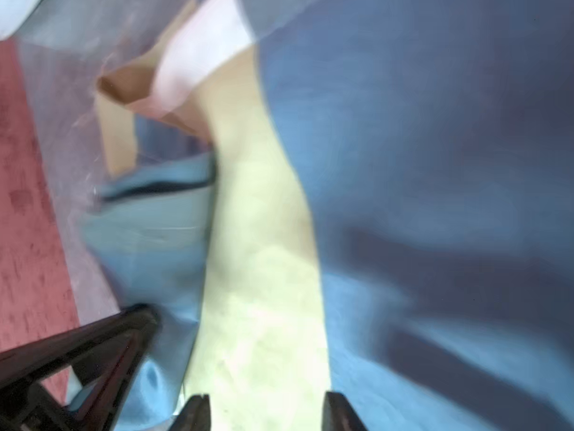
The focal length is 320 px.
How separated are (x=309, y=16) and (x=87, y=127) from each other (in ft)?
0.903

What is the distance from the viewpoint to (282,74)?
10.7 centimetres

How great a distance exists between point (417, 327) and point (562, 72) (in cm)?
7.1

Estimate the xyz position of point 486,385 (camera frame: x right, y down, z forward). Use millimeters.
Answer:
(58, 46, 95)

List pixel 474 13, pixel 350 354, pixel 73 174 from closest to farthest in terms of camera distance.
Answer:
1. pixel 474 13
2. pixel 350 354
3. pixel 73 174

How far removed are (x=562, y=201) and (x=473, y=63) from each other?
0.114 feet

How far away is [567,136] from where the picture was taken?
72mm

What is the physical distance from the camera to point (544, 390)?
8.6cm

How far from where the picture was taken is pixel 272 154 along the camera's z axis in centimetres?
11.6

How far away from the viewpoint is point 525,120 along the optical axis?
7.6cm

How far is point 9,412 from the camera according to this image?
0.392 feet

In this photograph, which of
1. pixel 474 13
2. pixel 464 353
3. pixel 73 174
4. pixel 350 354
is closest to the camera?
pixel 474 13

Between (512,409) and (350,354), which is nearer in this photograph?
(512,409)

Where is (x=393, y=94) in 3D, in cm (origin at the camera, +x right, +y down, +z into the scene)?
(2.8, -3.0, 8.9)

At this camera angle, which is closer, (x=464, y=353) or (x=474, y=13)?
(x=474, y=13)

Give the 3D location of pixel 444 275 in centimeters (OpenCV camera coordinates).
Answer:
(4.6, 1.7, 9.7)

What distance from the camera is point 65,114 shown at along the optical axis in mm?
331

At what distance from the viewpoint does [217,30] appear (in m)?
0.124

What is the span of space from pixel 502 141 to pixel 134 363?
0.185 m

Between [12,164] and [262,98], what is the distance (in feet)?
1.942

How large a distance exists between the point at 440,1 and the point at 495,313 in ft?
0.245

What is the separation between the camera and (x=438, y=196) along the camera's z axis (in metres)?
0.091

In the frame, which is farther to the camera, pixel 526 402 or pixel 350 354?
pixel 350 354
